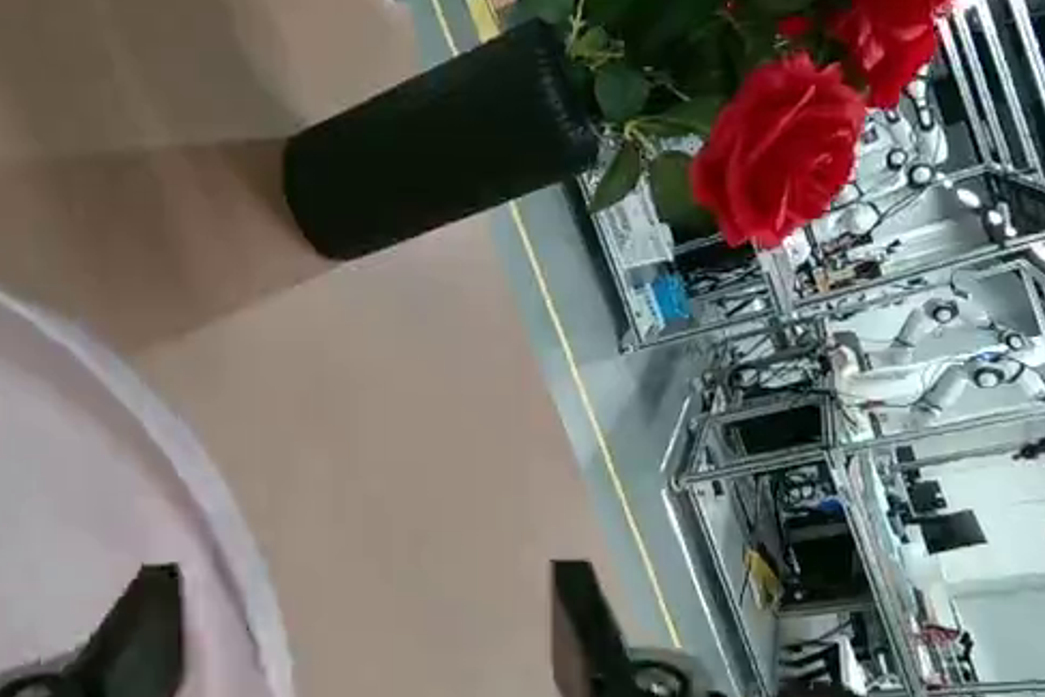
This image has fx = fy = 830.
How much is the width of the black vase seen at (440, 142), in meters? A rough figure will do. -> Approx. 0.09 m
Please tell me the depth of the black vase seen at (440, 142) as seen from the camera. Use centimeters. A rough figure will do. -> Approx. 50 cm
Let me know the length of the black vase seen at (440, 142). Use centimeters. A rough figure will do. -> Approx. 21 cm
